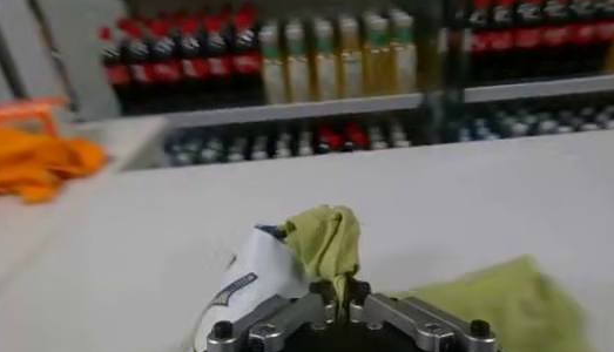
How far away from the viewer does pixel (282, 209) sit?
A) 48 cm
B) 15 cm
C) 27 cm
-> A
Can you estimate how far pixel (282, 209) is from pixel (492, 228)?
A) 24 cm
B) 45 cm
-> A
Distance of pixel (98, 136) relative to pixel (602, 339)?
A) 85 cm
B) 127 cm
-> A
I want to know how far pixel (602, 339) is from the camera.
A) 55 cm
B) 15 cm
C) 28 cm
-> C
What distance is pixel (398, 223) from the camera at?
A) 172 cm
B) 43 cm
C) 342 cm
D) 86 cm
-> B
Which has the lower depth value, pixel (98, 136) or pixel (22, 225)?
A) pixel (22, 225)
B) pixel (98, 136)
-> A
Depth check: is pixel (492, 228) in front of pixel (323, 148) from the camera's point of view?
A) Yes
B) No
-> A
